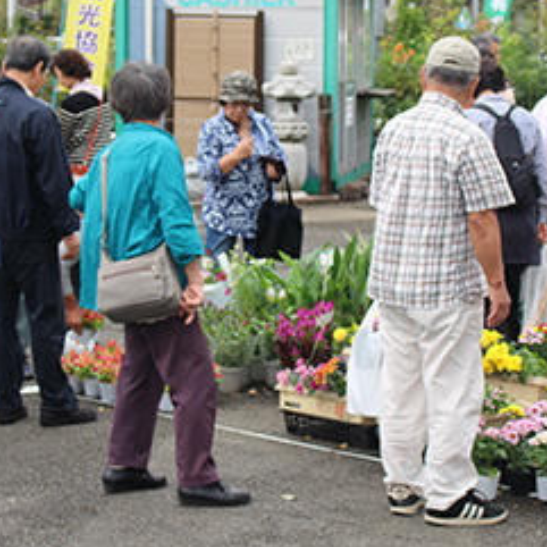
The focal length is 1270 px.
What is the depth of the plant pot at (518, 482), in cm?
548.6
